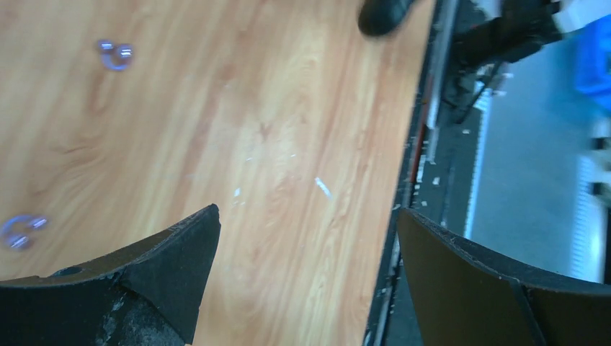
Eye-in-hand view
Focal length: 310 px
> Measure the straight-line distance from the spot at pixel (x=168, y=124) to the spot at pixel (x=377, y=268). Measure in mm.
Approximately 308 millimeters.
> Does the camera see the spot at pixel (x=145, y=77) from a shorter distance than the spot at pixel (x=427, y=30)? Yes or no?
Yes.
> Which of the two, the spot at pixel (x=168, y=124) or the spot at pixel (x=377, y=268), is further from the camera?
The spot at pixel (x=377, y=268).
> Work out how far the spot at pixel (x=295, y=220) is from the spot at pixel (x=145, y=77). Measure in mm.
Approximately 217 millimeters.
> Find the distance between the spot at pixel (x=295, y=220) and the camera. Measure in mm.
Approximately 367 millimeters.
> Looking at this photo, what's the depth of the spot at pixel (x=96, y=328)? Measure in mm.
Approximately 63 millimeters.
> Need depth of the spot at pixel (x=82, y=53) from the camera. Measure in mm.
Approximately 279 millimeters.
